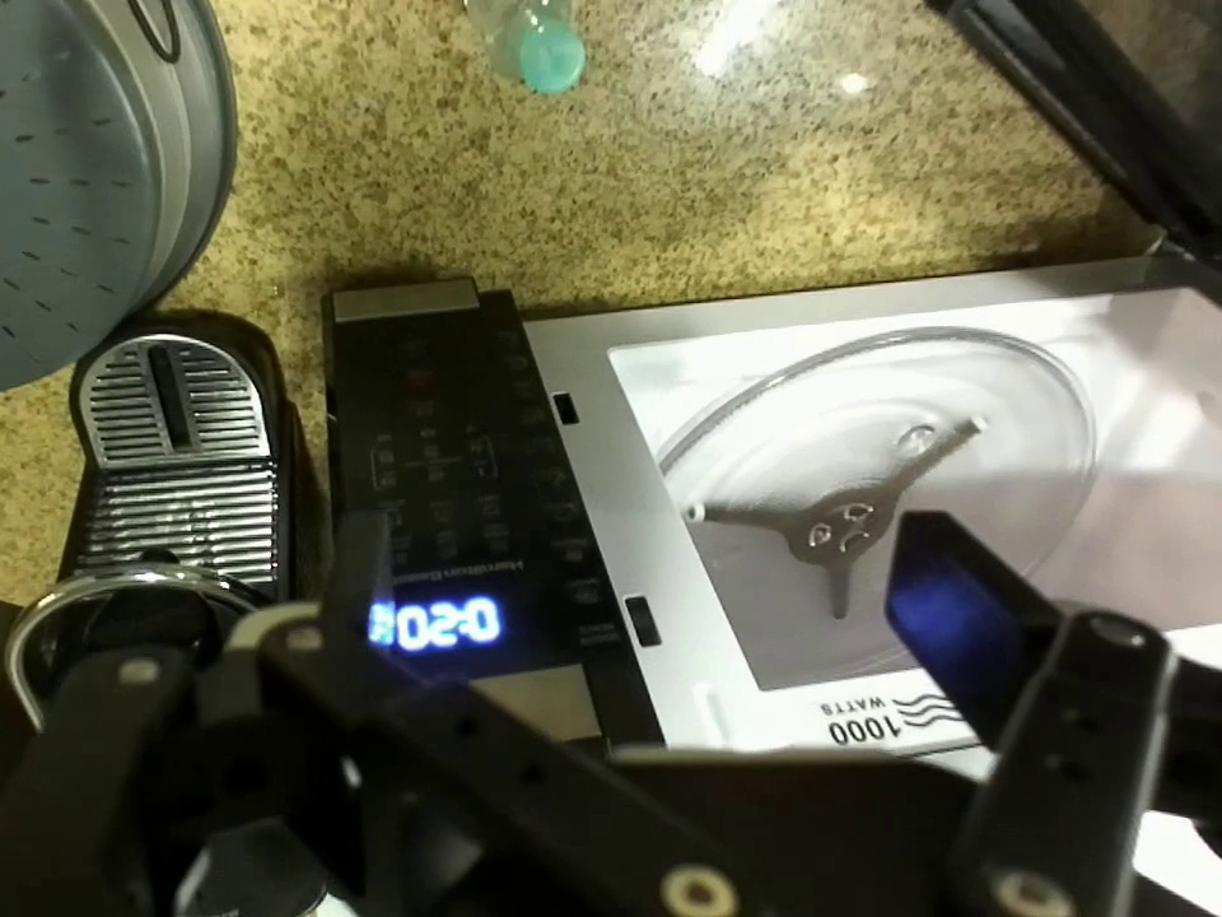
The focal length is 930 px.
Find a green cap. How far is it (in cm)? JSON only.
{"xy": [550, 46], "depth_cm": 32.1}
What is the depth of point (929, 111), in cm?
48.1
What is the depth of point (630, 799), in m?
0.08
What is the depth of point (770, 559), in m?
0.61
